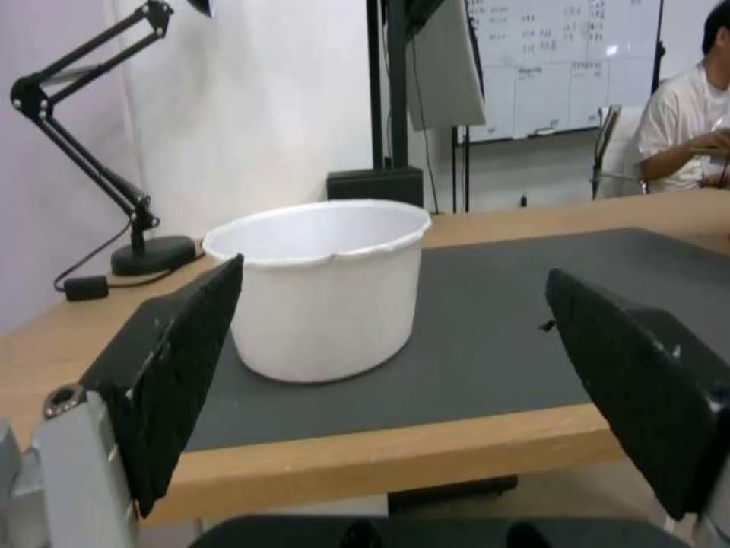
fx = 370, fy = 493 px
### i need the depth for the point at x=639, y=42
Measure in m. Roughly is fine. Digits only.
2.89

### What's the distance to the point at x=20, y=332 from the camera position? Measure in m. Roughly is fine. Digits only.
0.48

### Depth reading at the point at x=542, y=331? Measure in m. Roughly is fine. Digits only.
0.39

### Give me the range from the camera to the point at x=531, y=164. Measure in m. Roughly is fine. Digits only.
3.14

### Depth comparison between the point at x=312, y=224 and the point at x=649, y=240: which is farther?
point at x=649, y=240

